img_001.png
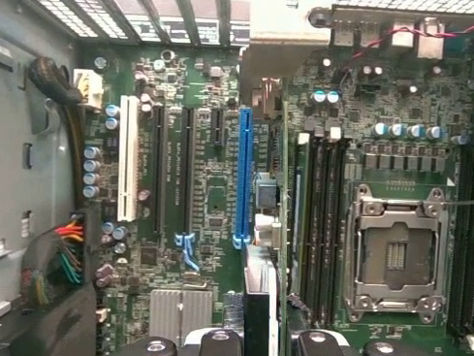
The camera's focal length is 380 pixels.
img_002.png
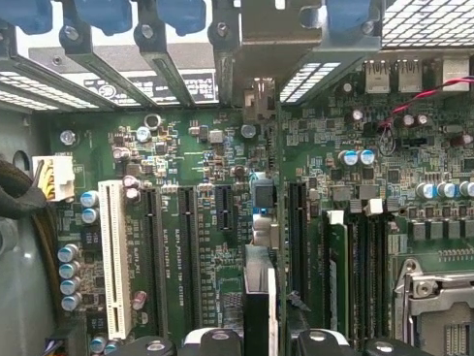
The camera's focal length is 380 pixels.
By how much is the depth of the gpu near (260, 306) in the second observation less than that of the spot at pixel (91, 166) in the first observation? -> 14.9 cm
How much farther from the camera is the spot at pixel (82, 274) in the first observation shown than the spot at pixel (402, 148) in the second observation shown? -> 3.6 cm
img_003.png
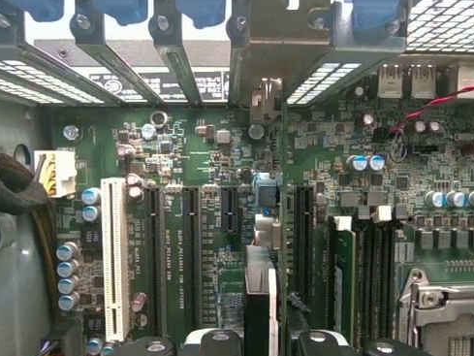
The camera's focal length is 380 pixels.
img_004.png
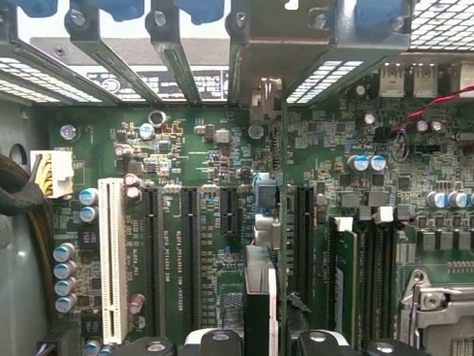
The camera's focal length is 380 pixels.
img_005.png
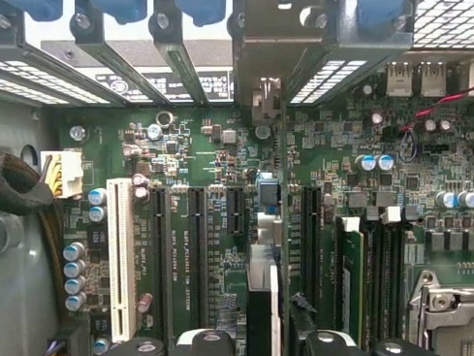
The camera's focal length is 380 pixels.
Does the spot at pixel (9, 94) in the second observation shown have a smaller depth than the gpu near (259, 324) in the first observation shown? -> Nope
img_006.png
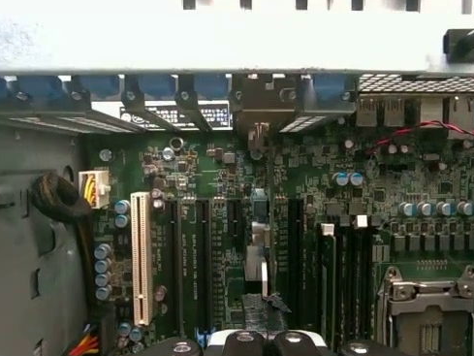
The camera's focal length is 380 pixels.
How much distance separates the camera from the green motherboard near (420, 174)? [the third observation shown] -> 21.4 cm
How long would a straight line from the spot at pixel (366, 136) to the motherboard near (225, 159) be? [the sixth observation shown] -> 9.5 cm
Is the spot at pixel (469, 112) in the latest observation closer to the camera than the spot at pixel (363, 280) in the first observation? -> Yep
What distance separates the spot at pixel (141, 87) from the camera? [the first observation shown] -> 27.4 cm
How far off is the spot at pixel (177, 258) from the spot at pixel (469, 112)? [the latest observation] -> 20.1 cm
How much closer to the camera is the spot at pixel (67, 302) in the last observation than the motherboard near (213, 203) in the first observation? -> 4.4 cm
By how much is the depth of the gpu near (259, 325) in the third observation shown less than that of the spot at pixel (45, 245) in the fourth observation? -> 7.6 cm
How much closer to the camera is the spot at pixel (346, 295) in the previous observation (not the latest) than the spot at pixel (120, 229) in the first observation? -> 7.3 cm
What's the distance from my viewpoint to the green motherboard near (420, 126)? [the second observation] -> 21.6 cm
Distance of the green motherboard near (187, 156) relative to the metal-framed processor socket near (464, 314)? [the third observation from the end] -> 17.9 cm
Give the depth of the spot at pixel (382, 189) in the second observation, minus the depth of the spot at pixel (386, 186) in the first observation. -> -5.9 cm
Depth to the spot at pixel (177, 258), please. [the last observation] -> 24.9 cm
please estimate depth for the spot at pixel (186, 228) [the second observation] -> 21.4 cm
